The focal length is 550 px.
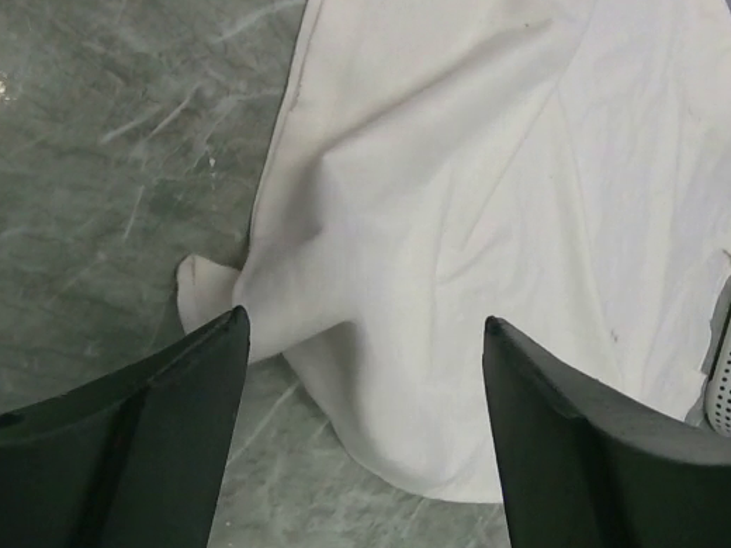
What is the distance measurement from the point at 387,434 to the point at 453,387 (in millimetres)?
55

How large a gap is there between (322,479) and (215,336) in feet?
0.578

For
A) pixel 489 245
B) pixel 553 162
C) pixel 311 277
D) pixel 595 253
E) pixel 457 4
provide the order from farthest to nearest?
pixel 595 253 > pixel 553 162 > pixel 489 245 > pixel 457 4 > pixel 311 277

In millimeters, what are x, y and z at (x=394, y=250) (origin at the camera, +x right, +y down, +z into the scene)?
(15, -12, 280)

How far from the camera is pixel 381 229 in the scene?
272mm

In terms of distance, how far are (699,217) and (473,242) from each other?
0.371 m

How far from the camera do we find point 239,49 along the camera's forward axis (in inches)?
8.23

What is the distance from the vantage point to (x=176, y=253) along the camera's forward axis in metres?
0.208

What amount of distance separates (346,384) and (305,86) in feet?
0.464

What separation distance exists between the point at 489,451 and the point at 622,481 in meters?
0.327

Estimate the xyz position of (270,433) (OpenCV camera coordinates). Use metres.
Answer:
(-0.042, 0.072, 0.250)

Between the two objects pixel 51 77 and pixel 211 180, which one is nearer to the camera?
pixel 51 77

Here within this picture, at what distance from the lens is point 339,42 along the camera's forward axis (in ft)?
0.775

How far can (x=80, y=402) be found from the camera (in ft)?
0.284

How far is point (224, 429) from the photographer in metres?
0.128

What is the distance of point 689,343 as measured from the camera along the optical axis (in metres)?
0.597

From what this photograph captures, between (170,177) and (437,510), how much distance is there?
0.259 m

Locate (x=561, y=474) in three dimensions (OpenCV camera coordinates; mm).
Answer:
(30, 31, 83)

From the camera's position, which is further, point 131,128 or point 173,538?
point 131,128

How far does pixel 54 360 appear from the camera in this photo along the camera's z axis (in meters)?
0.188

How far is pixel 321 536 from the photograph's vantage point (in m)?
0.282

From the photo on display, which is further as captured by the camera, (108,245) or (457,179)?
(457,179)

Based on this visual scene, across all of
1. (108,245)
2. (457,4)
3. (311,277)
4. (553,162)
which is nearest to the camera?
(108,245)
